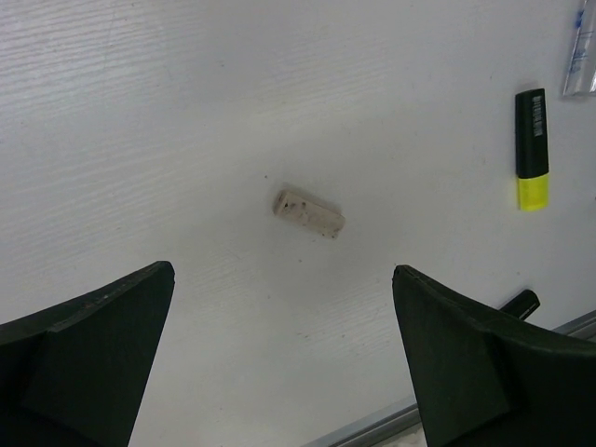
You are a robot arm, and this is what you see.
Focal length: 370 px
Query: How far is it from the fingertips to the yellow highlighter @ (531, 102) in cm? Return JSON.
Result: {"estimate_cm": 27.6}
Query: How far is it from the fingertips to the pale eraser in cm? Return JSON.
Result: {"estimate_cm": 12.8}
